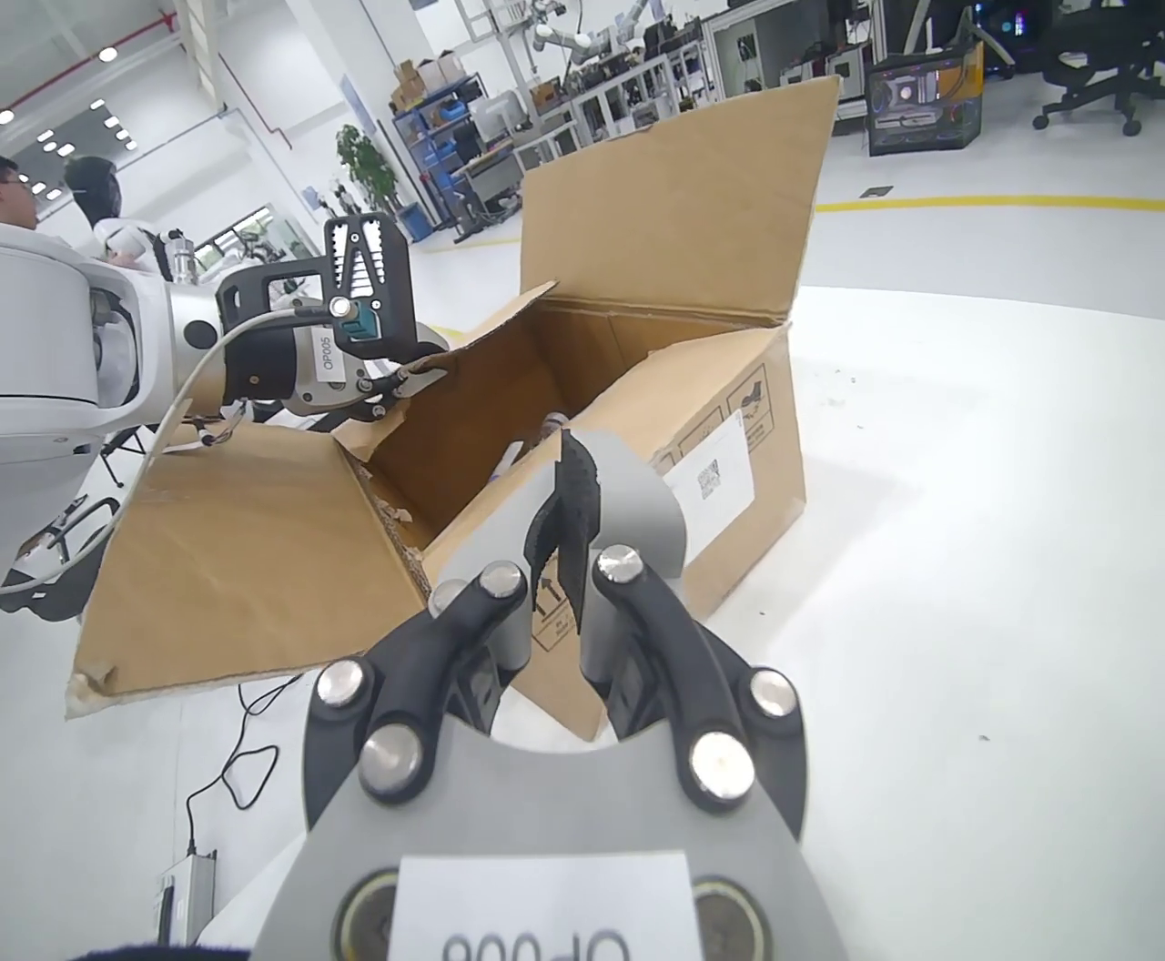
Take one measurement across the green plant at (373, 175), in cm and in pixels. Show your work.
Actual span ≈ 123.4 cm
Edge pixels: (339, 131), (398, 207)
Span in the image = √((398 − 339)² + (207 − 131)²) = 96 px
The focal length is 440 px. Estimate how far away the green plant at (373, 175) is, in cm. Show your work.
Depth = focal length × actual span ÷ span in the image = 440 × 123.4 ÷ 96 = 565.6 cm
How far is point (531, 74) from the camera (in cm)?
484.9
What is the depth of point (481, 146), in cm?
504.2
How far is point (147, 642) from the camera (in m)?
0.130
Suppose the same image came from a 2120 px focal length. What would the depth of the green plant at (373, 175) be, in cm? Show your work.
Depth = focal length × actual span ÷ span in the image = 2120 × 123.4 ÷ 96 = 2725.1 cm
